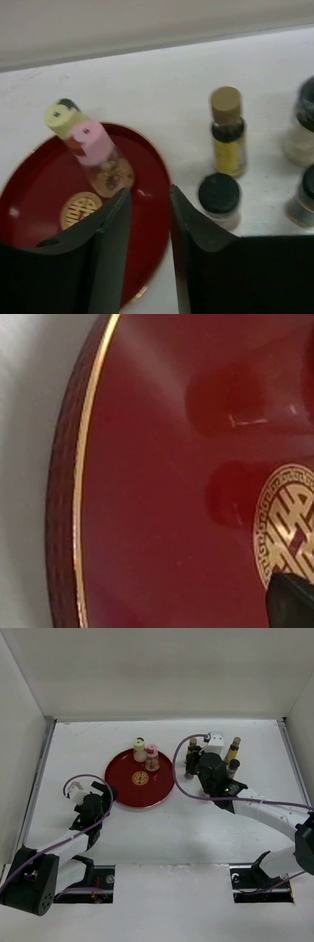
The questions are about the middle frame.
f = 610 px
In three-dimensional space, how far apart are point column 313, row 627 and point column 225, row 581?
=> 13.6cm
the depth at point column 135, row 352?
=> 23.0cm
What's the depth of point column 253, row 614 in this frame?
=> 26.4cm
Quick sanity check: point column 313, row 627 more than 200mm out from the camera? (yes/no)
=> No
